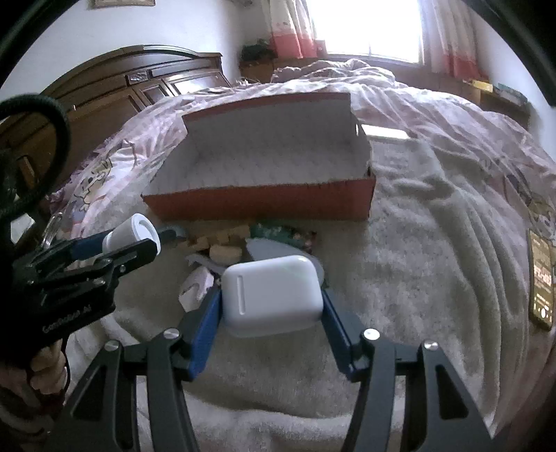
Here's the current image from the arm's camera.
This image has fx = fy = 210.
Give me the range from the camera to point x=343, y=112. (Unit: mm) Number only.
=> 254
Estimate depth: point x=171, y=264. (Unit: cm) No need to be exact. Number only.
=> 22
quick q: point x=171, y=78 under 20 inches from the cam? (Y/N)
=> N
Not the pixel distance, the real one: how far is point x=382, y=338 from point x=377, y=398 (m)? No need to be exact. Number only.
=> 0.03
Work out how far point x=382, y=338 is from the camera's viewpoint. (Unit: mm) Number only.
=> 68
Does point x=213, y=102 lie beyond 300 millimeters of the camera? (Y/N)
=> Y
